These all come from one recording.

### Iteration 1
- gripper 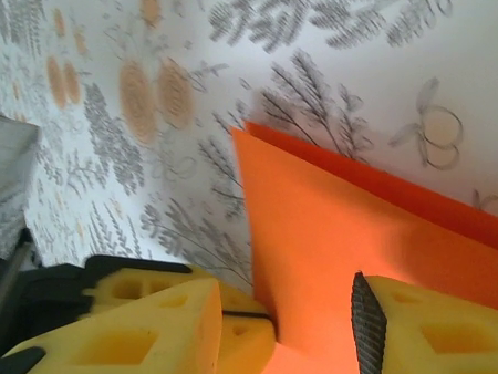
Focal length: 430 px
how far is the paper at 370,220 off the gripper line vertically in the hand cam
0.5 centimetres up.


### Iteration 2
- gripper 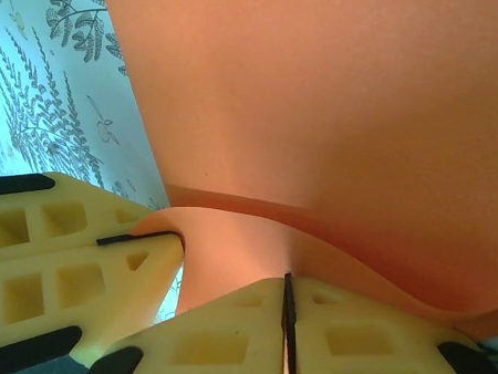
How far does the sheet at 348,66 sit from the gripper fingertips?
5.5 centimetres.


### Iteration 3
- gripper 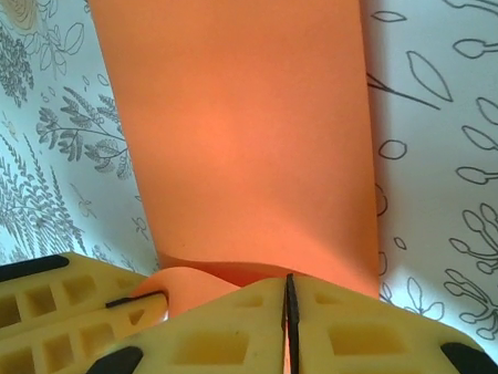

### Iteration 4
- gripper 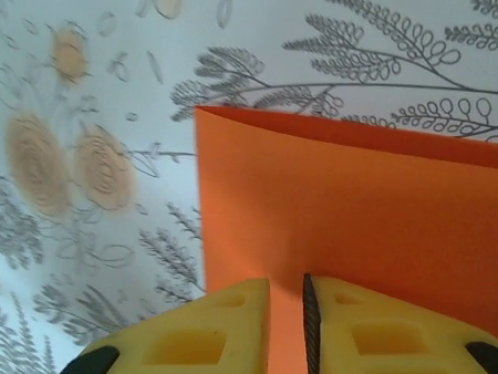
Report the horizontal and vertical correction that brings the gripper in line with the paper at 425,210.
2.5 centimetres to the right; 2.4 centimetres up.


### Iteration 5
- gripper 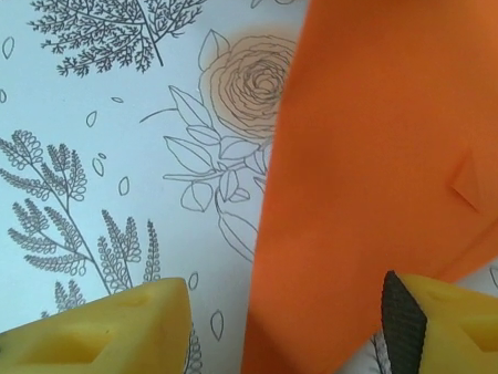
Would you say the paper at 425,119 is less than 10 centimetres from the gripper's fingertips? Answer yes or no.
Yes.

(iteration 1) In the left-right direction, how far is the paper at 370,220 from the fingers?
2.1 centimetres to the right.

